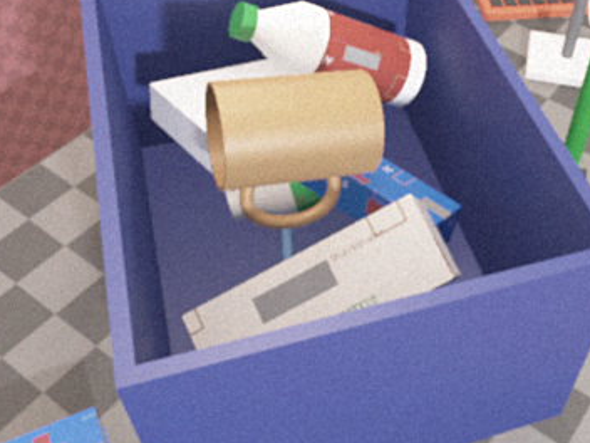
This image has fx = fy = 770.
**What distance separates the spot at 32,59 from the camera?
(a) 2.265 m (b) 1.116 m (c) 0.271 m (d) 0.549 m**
b

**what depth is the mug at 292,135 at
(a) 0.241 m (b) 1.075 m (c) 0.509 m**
c

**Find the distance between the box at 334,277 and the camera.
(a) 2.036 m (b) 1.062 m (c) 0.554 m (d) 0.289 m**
c

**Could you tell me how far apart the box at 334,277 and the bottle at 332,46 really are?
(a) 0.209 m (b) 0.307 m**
a

